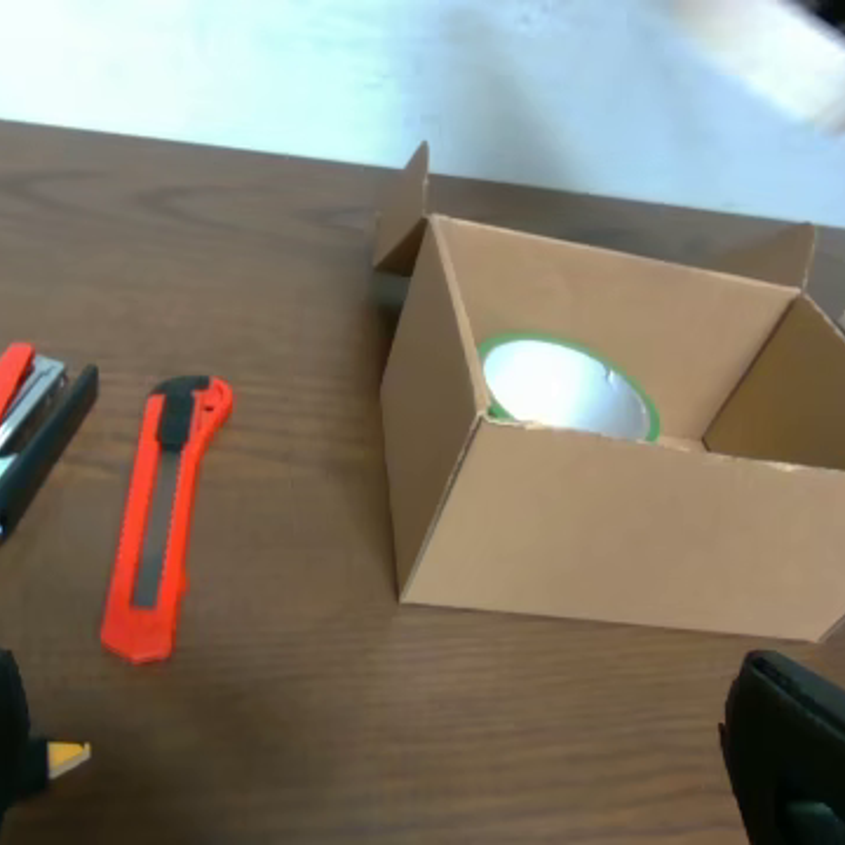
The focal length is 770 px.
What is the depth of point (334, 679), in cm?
26.3
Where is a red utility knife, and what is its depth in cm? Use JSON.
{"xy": [188, 402], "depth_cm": 34.1}
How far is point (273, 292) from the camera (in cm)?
44.2
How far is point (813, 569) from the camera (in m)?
0.294
